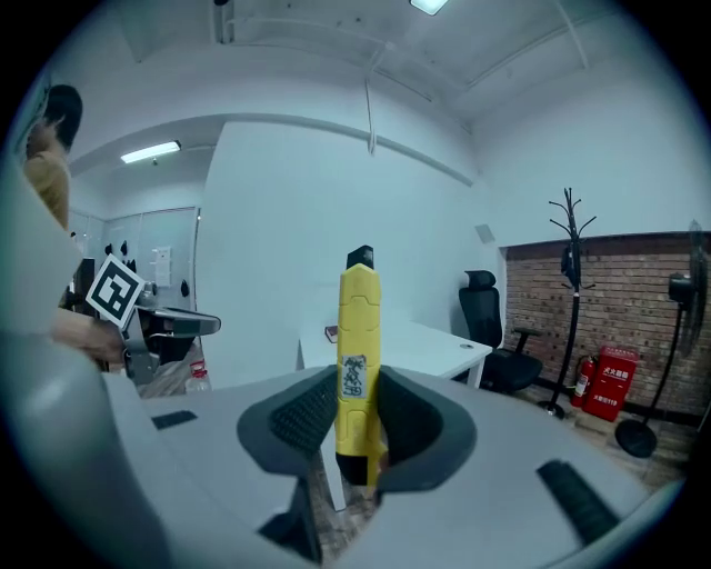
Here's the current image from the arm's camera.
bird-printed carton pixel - no bird-printed carton visible
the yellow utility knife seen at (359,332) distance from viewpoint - 10 cm
